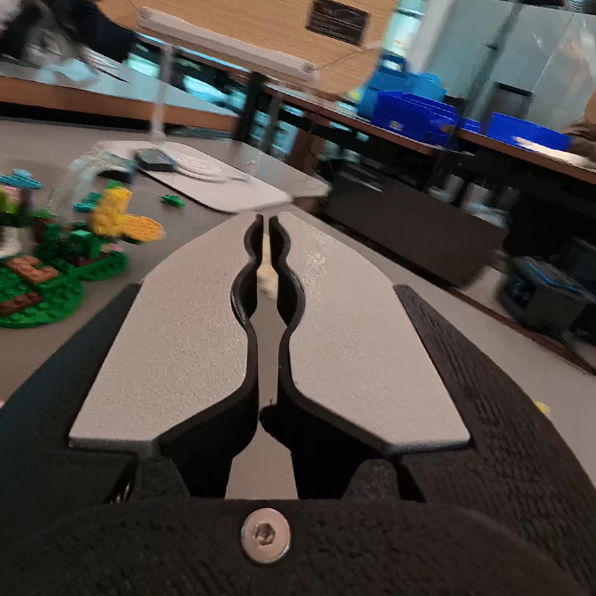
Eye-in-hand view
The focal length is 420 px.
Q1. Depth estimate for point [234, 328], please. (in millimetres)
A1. Roughly 85 mm.

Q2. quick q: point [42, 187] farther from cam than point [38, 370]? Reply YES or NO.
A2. YES.

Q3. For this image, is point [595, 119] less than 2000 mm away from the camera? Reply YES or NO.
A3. YES.

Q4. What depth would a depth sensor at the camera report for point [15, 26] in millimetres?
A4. Roughly 539 mm.

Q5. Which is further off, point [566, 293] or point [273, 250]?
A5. Point [566, 293].

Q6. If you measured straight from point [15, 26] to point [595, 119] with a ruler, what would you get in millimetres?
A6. Roughly 1594 mm.

